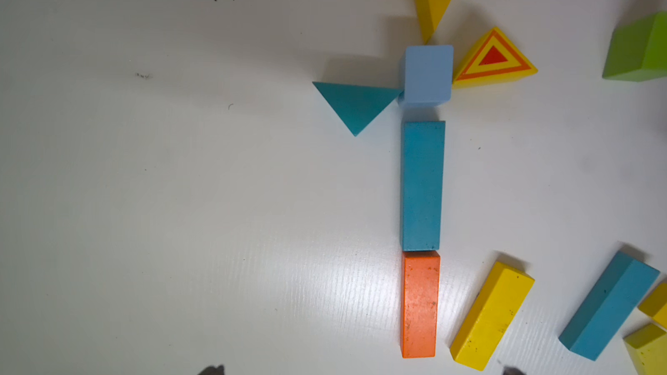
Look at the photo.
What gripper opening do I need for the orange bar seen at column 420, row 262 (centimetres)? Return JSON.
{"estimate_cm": 2.8}
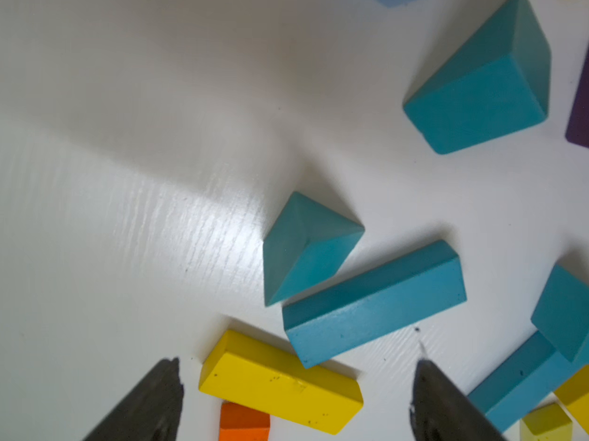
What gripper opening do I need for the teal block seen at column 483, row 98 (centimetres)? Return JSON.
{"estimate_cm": 3.7}
